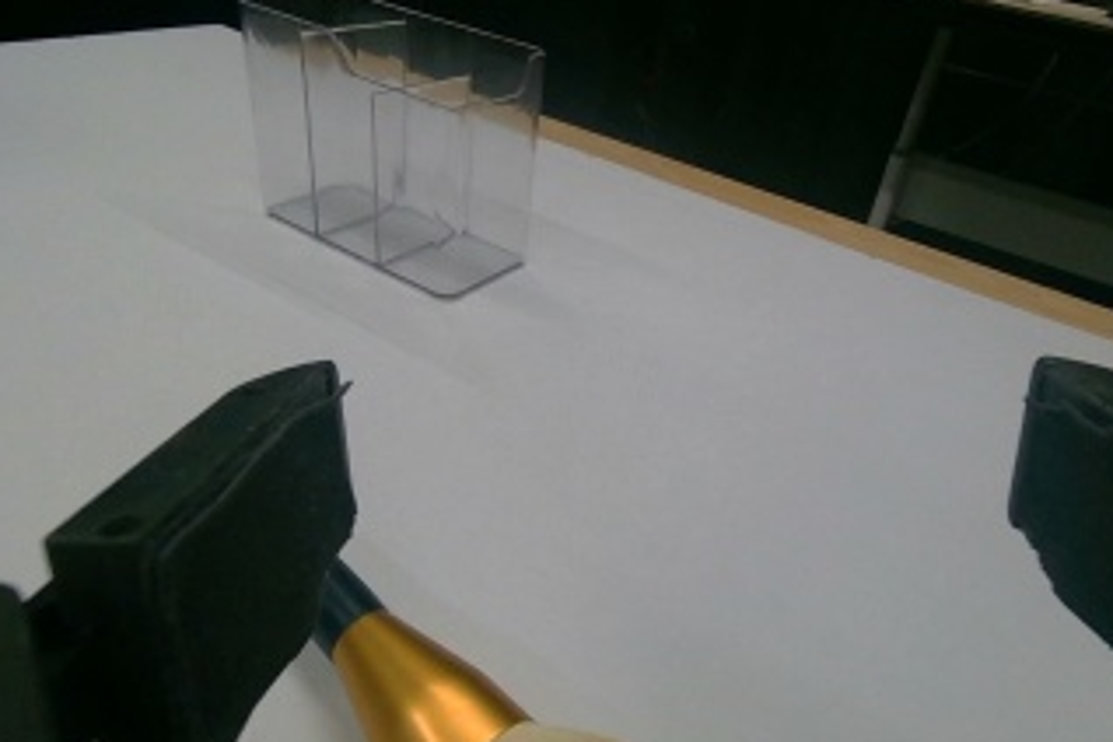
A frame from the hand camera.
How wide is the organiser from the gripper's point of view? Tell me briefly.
roughly 0.135 metres
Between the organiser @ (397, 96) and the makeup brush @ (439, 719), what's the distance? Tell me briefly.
Estimated: 0.237 metres.
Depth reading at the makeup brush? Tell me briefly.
Looks like 0.156 metres.
